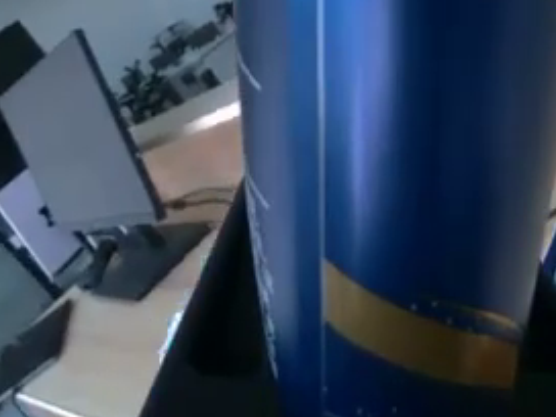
Distance, the surface at 158,264 to the blue tube located at 407,97? Reply in plain English.
Answer: Roughly 113.9 cm in a straight line.
Distance, the surface at 238,385 to the surface at 285,409? Reply in plain English.
Answer: Roughly 0.7 cm in a straight line.
Distance, the surface at 54,385 to the surface at 499,270? Reply in plain English.
Answer: Roughly 109.9 cm in a straight line.
Distance, the surface at 150,291 to the surface at 481,338? Reply in plain English.
Answer: Roughly 107.6 cm in a straight line.
What's the distance to the surface at 238,385 from the camera position? Reply in plain English.
Answer: Depth: 7.9 cm.
please estimate depth for the blue tube located at 407,97
Reply in plain English.
Answer: Estimated at 5.2 cm.
